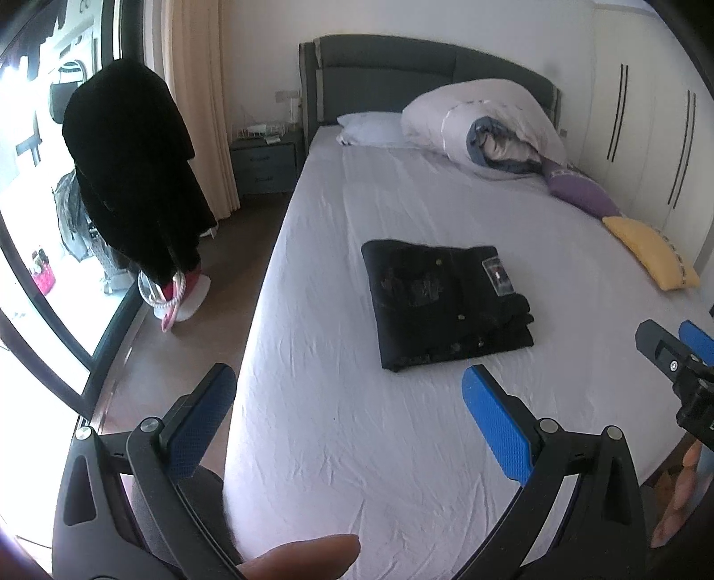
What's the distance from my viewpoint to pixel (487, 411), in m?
0.091
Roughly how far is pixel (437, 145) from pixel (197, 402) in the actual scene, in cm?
120.9
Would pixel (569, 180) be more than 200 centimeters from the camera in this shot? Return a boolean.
False
